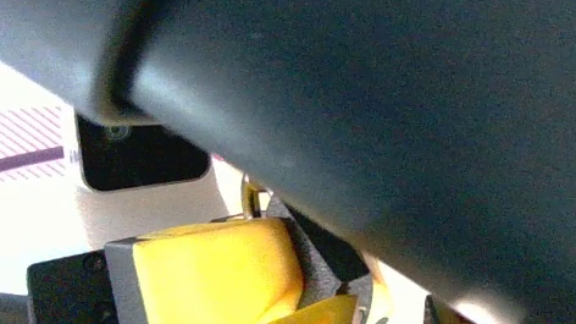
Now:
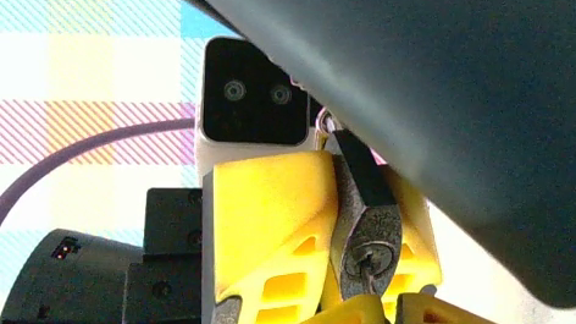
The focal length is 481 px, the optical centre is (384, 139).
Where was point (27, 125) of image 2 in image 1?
out of view
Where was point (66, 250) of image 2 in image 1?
out of view
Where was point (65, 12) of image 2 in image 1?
out of view
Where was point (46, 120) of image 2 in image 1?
out of view
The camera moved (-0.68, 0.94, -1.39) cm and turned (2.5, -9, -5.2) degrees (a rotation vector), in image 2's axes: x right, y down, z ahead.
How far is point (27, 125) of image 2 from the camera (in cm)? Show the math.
Same point in image 1: out of view, so can't triangulate
Depth by eye ≈ 63.8 cm
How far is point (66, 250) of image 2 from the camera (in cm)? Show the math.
Same point in image 1: out of view, so can't triangulate
Depth by eye ≈ 20.8 cm
